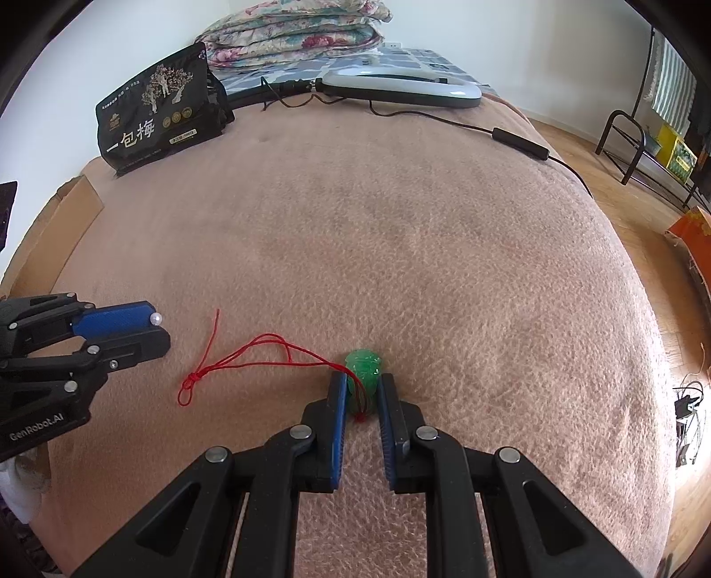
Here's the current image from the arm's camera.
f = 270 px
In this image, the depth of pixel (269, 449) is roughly 0.07 m.
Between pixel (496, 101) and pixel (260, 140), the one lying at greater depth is pixel (496, 101).
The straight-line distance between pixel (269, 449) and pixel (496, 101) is 0.57 m.
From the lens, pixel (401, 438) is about 0.08 m away.
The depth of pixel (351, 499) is 0.09 m.
